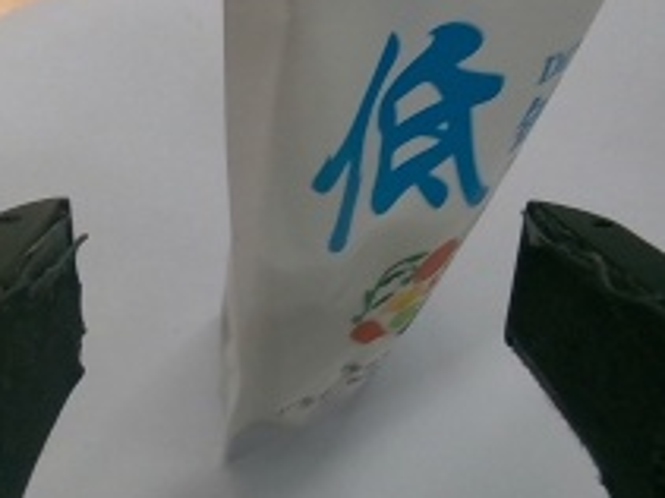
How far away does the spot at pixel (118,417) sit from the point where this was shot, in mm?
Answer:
Roughly 193 millimetres.
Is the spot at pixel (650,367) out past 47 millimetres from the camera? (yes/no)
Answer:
Yes.
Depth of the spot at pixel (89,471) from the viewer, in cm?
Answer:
Roughly 18.3 centimetres.
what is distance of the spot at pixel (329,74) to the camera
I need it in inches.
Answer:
Roughly 3.9 inches.
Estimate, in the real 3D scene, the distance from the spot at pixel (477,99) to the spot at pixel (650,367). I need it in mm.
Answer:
Roughly 52 millimetres.
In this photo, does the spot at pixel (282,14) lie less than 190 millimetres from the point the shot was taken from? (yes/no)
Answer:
Yes.
